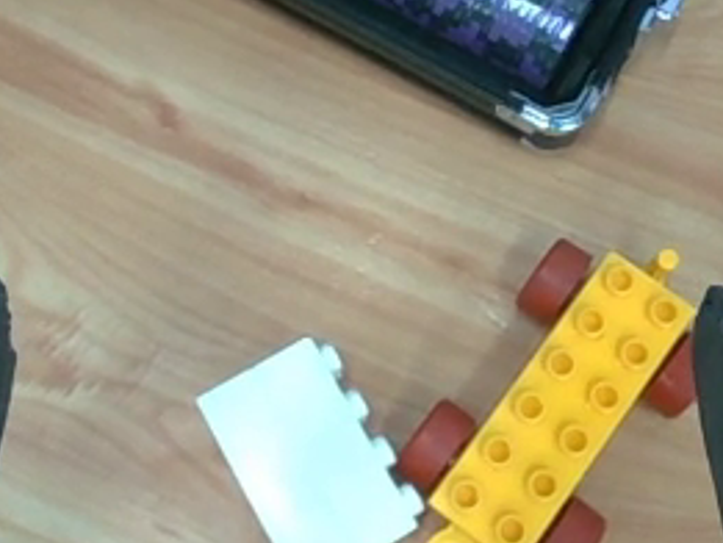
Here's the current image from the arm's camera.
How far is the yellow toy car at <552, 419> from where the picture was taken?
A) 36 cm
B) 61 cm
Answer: A) 36 cm
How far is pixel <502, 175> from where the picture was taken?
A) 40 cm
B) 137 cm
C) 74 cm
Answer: A) 40 cm
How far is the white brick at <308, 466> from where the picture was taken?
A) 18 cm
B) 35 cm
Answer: B) 35 cm
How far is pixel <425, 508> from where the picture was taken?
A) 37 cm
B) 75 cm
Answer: A) 37 cm
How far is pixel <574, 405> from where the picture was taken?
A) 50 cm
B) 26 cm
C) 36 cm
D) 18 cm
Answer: C) 36 cm
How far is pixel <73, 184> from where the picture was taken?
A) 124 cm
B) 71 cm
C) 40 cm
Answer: C) 40 cm
